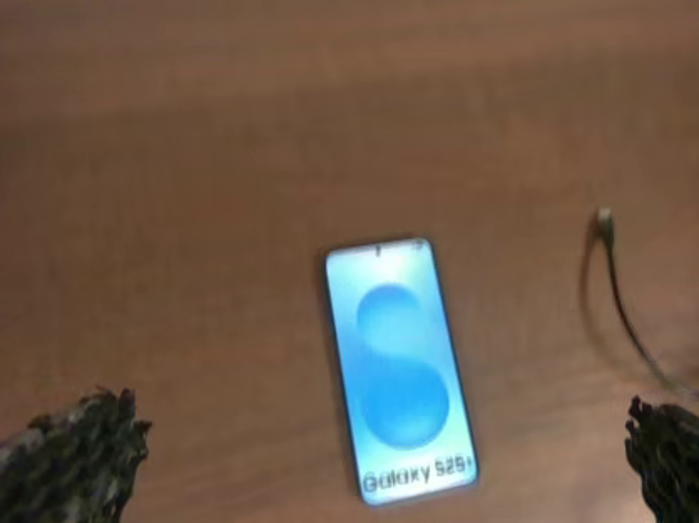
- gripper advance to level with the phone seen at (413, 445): 17.4cm.
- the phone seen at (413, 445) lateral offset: 1.0cm right.
